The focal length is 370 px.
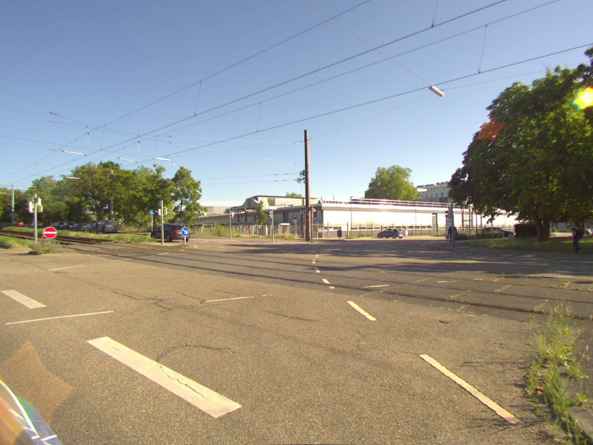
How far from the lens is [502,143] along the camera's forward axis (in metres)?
26.8

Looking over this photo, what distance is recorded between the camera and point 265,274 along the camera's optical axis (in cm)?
1184

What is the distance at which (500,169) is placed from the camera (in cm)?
2787

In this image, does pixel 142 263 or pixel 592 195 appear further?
pixel 592 195

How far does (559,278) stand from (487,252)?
14589mm

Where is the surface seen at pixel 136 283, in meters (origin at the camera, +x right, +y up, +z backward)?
(-4.38, -1.62, -10.35)

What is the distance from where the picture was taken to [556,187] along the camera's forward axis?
78.2 feet

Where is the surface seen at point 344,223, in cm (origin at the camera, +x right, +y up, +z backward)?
(844, -15, -6471)

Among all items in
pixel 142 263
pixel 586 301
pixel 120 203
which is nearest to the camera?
pixel 586 301

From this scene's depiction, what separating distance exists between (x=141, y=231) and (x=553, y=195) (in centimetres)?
5742

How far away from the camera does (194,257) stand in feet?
61.8

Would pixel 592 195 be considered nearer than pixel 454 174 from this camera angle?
Yes

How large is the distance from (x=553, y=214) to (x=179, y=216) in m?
48.4

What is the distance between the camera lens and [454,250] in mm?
25615

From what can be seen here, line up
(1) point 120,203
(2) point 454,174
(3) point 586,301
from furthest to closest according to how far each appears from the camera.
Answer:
(1) point 120,203
(2) point 454,174
(3) point 586,301

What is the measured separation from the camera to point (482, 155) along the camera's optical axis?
27.2 m

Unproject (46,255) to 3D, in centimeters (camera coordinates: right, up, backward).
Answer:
(-1298, -165, -1987)

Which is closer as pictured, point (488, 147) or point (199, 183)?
point (488, 147)

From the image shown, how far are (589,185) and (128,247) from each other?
30.9 meters

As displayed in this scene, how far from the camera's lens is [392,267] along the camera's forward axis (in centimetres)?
1332

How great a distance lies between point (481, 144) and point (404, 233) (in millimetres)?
32011

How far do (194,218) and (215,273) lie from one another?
147 feet

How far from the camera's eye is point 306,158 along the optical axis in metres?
37.7
